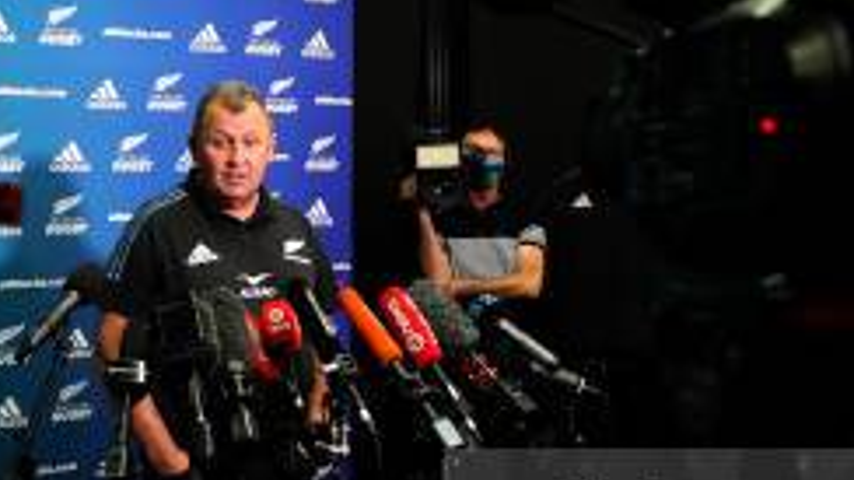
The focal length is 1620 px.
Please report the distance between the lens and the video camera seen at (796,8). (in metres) 1.37
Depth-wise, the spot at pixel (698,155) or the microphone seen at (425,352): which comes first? spot at pixel (698,155)
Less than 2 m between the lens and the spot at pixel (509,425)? no
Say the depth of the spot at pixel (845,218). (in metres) 1.35
